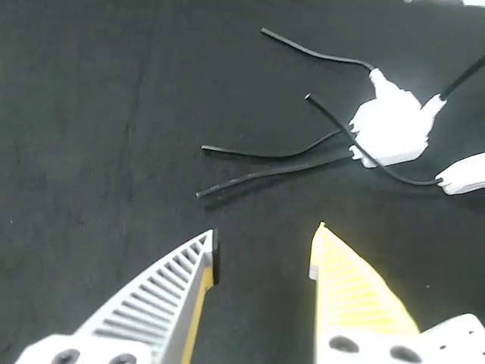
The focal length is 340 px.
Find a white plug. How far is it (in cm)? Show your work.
Pixel: (464, 177)
Edge pixels: (459, 161), (468, 191)
Size in the image = √((468 - 459)² + (191 - 161)²) = 31 px
Actual size ≈ 2.5 cm
Distance = focal length · actual size / size in the image = 340 · 2.5 / 31 = 27.4 cm
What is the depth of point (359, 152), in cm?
27.7
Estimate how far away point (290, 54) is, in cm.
34.5
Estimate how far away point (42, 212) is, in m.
0.244
